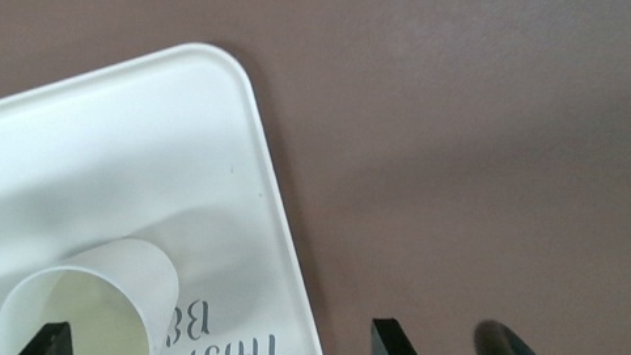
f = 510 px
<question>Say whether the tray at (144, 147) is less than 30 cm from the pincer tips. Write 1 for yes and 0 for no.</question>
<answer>1</answer>
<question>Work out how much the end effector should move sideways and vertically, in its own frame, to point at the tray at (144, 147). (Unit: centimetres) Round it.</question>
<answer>5 cm to the left / 4 cm up</answer>
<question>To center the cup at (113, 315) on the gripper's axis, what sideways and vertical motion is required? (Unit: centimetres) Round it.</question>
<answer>7 cm to the left / 6 cm down</answer>
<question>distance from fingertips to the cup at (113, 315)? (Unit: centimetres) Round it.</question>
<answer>17 cm</answer>
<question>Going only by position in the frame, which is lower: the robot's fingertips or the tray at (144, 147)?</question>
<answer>the robot's fingertips</answer>
